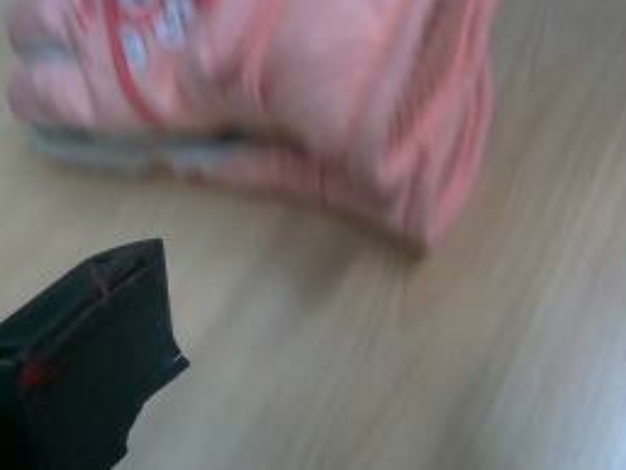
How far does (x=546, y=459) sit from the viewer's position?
0.152 metres

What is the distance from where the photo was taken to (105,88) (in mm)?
199

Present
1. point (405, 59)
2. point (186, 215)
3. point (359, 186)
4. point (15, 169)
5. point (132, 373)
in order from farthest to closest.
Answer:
point (15, 169), point (186, 215), point (359, 186), point (405, 59), point (132, 373)

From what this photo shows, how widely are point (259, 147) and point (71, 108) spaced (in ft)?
0.231

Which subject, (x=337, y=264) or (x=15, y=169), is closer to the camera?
(x=337, y=264)

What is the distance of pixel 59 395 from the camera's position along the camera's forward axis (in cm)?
6.6

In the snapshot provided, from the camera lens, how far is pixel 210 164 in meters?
0.221

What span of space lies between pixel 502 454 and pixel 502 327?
42 mm

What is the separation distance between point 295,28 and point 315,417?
121 mm

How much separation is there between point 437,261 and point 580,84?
0.114m

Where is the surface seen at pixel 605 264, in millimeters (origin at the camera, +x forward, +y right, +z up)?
(182, 106, -10)

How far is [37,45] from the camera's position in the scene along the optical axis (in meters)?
0.209

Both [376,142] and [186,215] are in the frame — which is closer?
[376,142]

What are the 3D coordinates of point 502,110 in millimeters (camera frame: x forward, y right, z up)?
(228, 84, 55)

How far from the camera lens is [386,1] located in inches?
5.93

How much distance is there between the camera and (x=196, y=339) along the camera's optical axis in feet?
0.633

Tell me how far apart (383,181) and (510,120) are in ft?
0.307

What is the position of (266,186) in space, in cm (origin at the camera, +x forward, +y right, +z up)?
(22.1, -1.8, 2.0)

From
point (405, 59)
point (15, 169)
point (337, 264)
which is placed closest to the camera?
point (405, 59)

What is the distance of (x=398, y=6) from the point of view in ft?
0.496

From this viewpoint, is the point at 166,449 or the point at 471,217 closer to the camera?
the point at 166,449

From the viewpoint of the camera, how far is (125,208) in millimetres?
233

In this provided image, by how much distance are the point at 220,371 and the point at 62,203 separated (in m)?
0.112
